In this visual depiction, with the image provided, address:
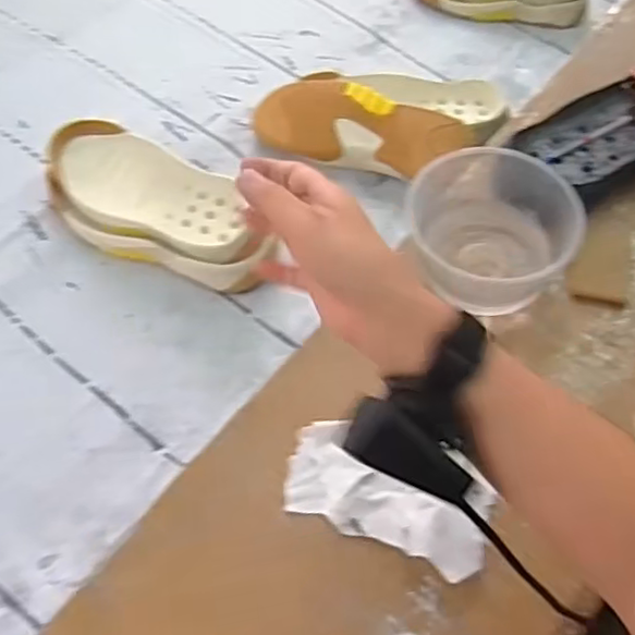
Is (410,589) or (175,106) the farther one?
(175,106)

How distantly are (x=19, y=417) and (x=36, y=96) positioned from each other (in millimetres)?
359

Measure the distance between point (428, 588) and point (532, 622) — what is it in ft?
0.219

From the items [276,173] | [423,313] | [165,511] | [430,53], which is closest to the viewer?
[423,313]

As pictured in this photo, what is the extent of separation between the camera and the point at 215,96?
2.454 ft

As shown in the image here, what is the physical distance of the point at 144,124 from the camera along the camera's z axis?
0.728 m

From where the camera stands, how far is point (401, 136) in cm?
65.1

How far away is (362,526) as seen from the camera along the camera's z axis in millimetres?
473

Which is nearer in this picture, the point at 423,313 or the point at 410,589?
the point at 423,313

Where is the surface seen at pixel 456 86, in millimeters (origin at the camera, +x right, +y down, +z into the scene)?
(150, -248, 714)

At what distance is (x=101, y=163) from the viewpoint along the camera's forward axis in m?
0.652

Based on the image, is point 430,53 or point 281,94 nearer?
point 281,94

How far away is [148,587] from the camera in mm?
457

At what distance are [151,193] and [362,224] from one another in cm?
32.1

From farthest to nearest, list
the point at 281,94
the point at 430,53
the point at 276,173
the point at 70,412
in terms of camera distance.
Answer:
the point at 430,53
the point at 281,94
the point at 70,412
the point at 276,173

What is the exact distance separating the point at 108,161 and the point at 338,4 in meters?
0.370

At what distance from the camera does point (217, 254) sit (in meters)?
0.595

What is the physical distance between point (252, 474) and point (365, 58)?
19.92 inches

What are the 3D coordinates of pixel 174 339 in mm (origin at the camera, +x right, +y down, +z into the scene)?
(-111, 14, 592)

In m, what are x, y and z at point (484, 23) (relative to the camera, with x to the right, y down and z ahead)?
(0.207, -0.365, 0.815)

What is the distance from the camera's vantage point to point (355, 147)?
2.193ft

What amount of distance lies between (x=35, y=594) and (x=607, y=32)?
0.754m

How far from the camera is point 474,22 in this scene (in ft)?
2.676
